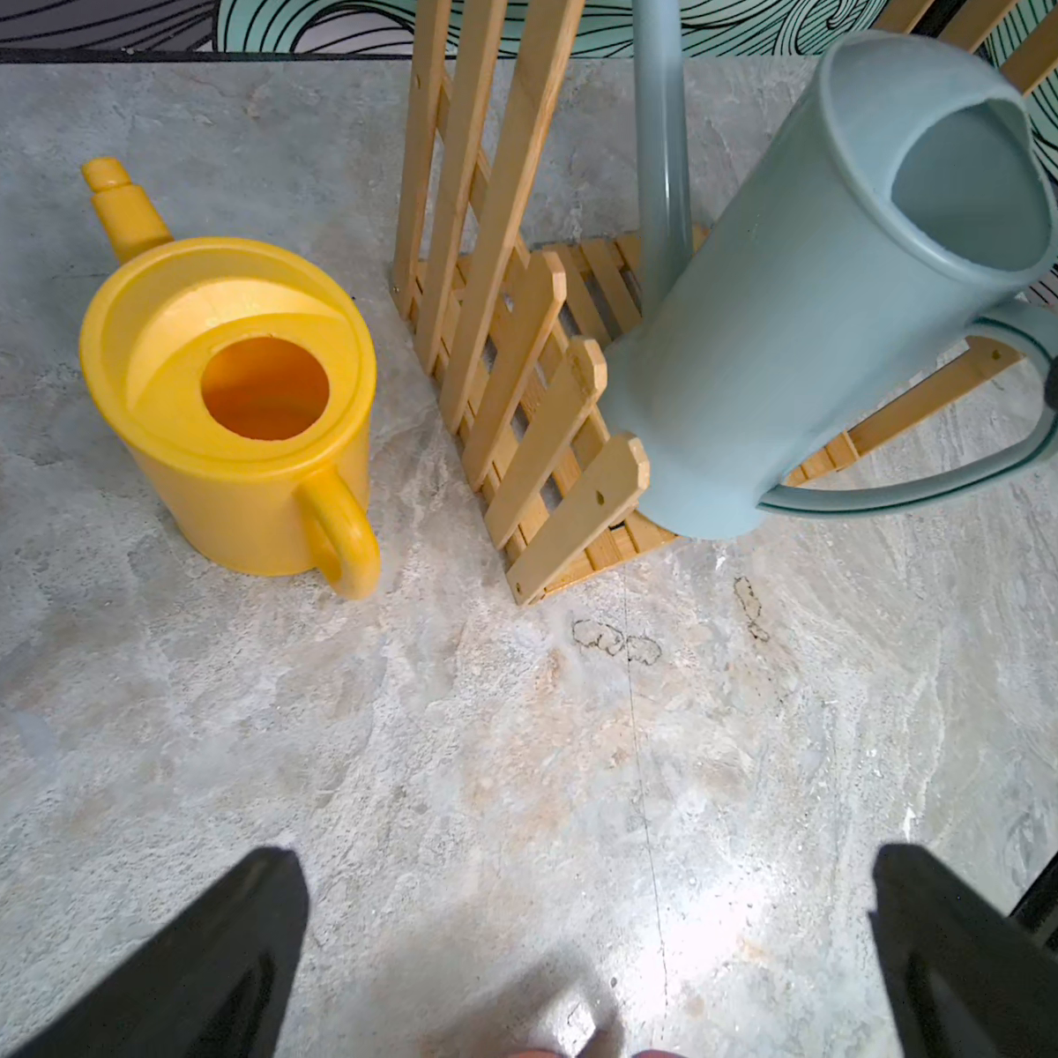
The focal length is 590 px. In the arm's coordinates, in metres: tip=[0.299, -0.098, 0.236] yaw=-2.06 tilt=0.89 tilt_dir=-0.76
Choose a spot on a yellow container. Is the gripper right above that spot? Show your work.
Yellow container: pixel (227, 392)
Spot straight below the gripper: (439, 819)
Offset right in the image ~ -0.103 m
Offset up in the image ~ 0.142 m
Image right, in the arm's axes = (cos(yaw), sin(yaw)) = (cos(-2.06), sin(-2.06)) = (-0.470, -0.883)
Image up, in the arm's axes = (-sin(yaw), cos(yaw)) = (0.883, -0.470)
Move = offset right * image right + offset up * image up = -0.103 * (-0.470, -0.883) + 0.142 * (0.883, -0.470) = (0.174, 0.024) m
Target = tip + move = (0.299, -0.098) + (0.174, 0.024) = (0.473, -0.074) m
Length of the move = sqrt(0.174**2 + 0.024**2) = 0.176 m
Lined up (within 0.02 m)? 0.176 >= 0.02, so no
